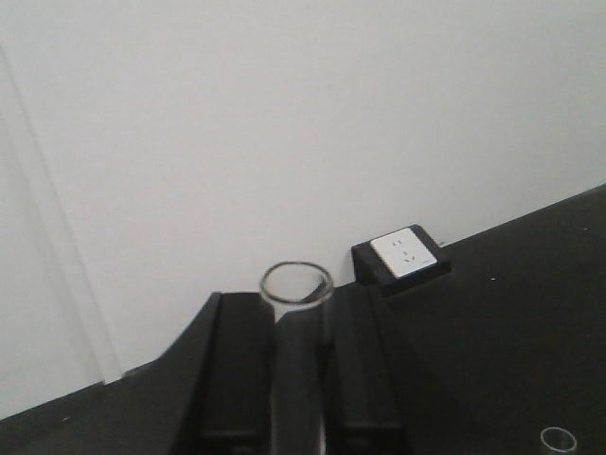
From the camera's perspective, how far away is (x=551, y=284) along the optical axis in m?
0.752

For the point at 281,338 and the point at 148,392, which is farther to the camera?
the point at 281,338

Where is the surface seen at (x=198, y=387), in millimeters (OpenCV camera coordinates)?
(-17, 31, 81)

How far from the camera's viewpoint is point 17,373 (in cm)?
65.8

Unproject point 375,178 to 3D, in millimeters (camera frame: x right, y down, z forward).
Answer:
(146, -55, 837)

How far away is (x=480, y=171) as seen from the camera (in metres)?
0.938

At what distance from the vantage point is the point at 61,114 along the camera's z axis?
60.9 centimetres

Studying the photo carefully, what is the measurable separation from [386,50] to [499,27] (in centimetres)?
25.5

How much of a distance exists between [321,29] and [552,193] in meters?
0.661

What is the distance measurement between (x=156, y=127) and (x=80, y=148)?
0.338 ft

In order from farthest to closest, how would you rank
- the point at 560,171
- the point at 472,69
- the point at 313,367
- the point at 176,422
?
the point at 560,171 → the point at 472,69 → the point at 313,367 → the point at 176,422

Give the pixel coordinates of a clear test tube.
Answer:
[297,370]

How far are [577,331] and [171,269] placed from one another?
0.579 m

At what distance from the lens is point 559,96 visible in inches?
38.76

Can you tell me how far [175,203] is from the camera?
69.7cm

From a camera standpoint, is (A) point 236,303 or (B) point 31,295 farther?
(B) point 31,295

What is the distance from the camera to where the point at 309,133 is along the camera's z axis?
76.3cm

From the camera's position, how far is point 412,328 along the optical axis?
2.291ft
